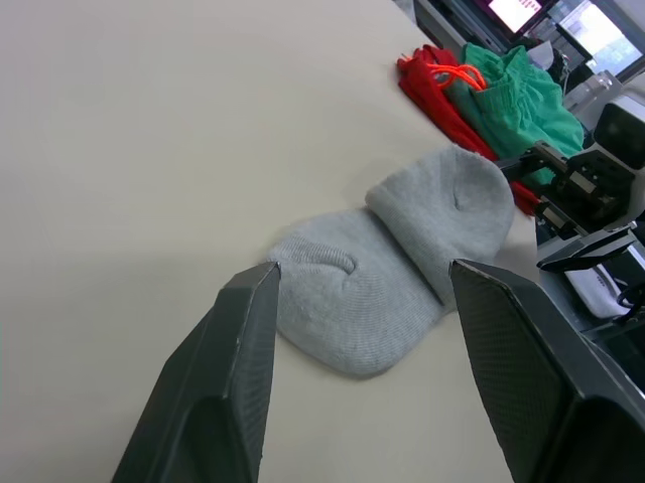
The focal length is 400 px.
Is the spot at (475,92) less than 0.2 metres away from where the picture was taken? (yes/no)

no

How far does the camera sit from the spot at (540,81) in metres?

0.456 metres

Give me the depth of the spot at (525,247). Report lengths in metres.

0.331 metres

